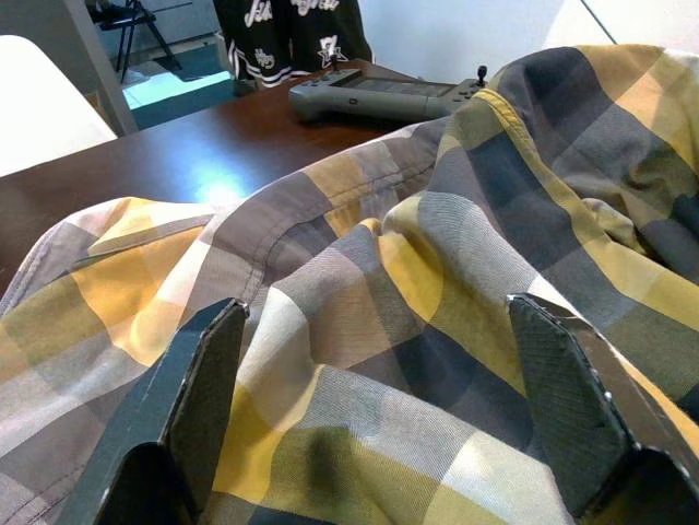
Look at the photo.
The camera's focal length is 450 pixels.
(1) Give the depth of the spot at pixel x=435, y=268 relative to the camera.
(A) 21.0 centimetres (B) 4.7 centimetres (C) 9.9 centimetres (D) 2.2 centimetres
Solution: (A)
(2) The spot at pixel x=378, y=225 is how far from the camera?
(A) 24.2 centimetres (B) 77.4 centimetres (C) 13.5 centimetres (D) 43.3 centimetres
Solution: (A)
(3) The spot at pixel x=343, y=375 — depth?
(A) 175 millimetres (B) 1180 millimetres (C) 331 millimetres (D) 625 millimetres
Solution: (A)
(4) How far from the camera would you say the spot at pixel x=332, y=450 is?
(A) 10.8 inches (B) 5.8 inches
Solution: (B)
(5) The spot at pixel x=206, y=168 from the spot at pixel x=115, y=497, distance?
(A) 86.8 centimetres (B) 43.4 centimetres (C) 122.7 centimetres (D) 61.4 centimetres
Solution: (B)
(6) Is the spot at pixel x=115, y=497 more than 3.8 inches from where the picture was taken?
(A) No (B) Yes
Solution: (A)
